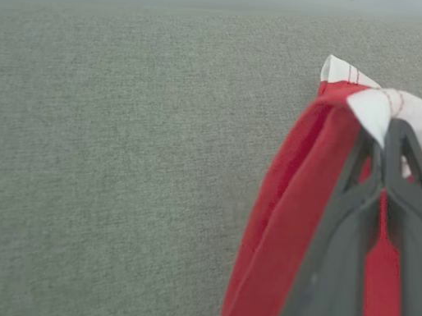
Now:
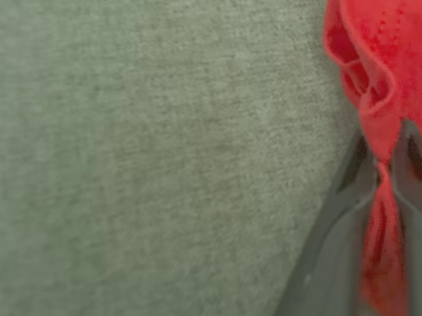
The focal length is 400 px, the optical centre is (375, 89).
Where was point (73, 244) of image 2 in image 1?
[160, 291]
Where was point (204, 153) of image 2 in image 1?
[222, 251]
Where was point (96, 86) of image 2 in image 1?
[174, 217]
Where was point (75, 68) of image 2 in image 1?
[165, 208]
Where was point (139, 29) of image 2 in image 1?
[195, 190]
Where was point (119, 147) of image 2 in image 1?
[183, 246]
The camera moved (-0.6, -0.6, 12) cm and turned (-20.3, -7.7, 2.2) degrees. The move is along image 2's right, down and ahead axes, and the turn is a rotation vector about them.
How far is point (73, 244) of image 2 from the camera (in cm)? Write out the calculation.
Same point in image 1: (160, 291)
Lens distortion: too large to triangulate
Depth ~ 7.5 cm
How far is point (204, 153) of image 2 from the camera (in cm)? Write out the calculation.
Same point in image 1: (222, 251)
Lens distortion: small
Without the rotation = (222, 251) rotated by (20.3, 7.7, -2.2) degrees = (293, 102)
Parallax in x = 293 - 204 = 89 px
Pixels from centre = 293 - 375 = -82 px
Depth = (focal length * move right - pixels from centre * move ahead) / parallax = (400 * (-0.6) - (-82) * 12) / 89 = (-240 - (-984)) / 89 = 744 / 89 = 8.4 cm
